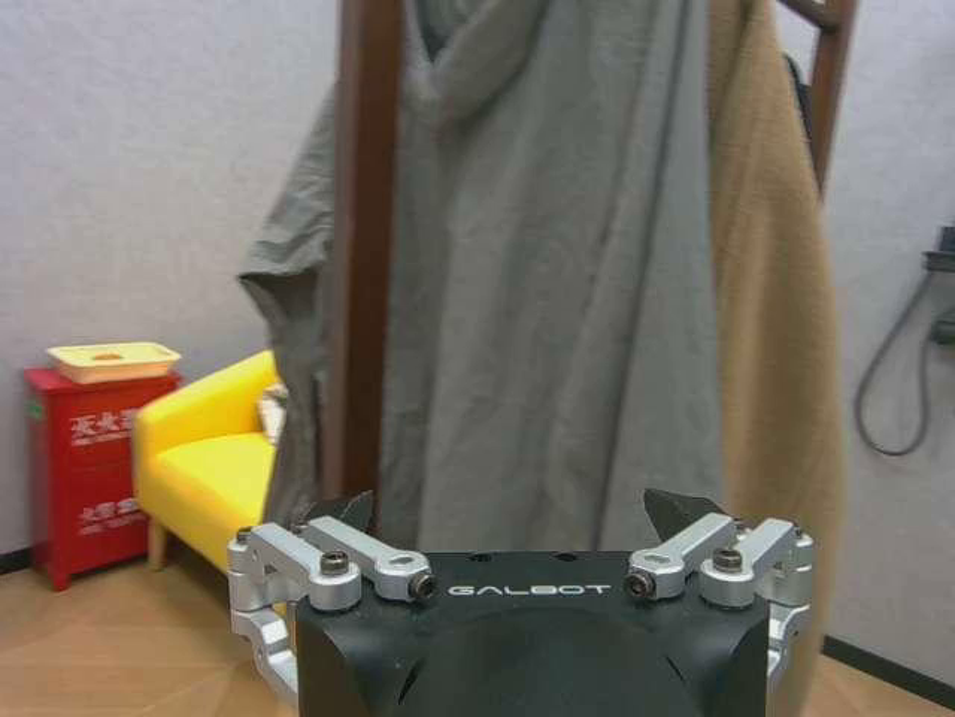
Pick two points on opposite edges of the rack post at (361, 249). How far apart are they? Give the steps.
Real size ~ 5.0 cm
Endpoints: (333, 248), (390, 251)
Size in pixels = sqrt((390 - 333)**2 + (251 - 248)**2) = 57 px
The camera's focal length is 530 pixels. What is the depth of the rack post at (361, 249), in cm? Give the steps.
Distance = focal length * real size / size in pixels = 530 * 5.0 / 57 = 46.5 cm
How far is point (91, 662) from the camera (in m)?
1.244
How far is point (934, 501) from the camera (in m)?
1.329
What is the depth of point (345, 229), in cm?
45.6
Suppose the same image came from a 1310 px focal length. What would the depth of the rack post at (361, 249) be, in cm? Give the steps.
Distance = focal length * real size / size in pixels = 1310 * 5.0 / 57 = 114.9 cm
